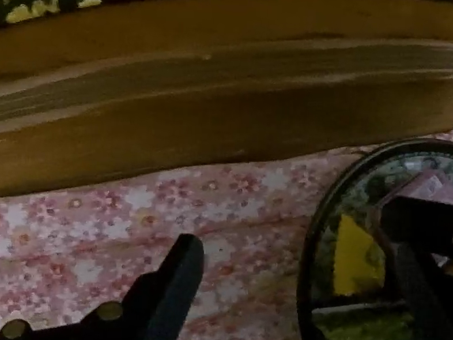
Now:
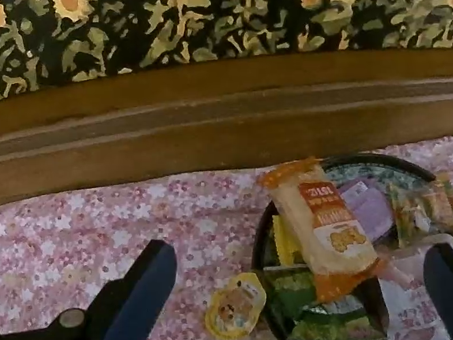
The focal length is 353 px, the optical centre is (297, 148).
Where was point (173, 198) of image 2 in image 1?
[166, 208]
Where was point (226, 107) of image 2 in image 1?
[261, 63]
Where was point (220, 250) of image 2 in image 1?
[242, 287]
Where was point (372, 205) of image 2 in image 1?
hidden
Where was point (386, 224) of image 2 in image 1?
out of view
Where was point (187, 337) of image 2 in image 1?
out of view
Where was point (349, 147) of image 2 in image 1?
[412, 130]
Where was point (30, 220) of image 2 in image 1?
out of view
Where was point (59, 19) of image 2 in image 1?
out of view
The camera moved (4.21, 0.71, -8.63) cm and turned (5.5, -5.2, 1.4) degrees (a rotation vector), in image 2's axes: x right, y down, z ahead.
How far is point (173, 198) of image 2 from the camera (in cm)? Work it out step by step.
In image 1: (166, 208)
Lens distortion: too large to triangulate
Estimated depth ≈ 23.3 cm
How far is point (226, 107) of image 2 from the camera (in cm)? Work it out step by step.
In image 1: (261, 63)
Lens distortion: small
With the camera's turn undone = (261, 63) rotated by (-5.5, 5.2, -1.4) degrees = (292, 99)
Parallax in x = 292 − 226 = 66 px
Pixels from centre = 292 − 297 = -5 px
Depth = (focal length × move right − pixels from centre × move ahead) / parallax = (353 × 4.21 − (-5) × (-8.63)) / 66 = (1486.13 − 43.15) / 66 = 1442.98 / 66 = 21.9 cm
